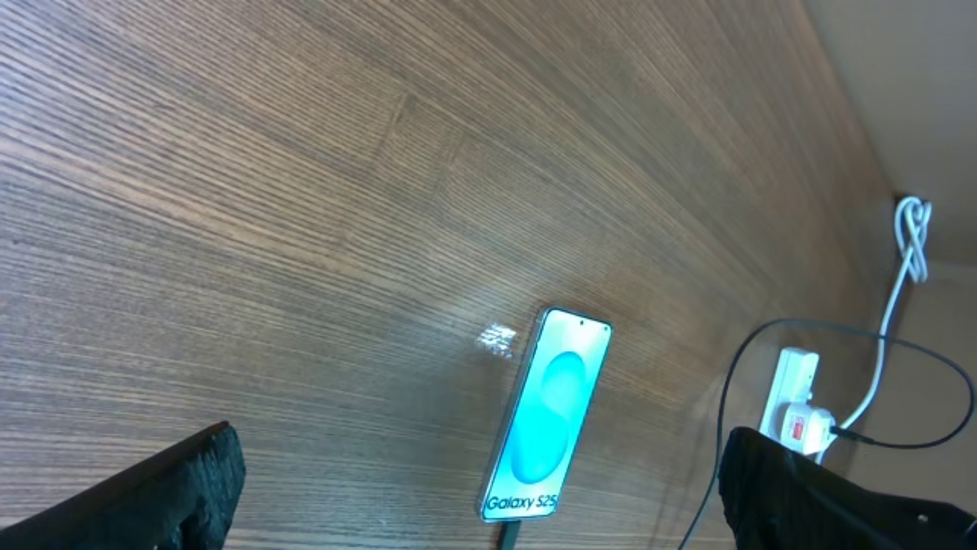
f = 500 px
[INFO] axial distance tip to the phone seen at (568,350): 20.5 centimeters
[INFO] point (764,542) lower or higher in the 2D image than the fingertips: Lower
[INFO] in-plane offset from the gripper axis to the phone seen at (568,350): Right: 5.3 centimeters, down: 11.8 centimeters
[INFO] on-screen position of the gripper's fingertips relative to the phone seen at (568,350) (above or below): Below
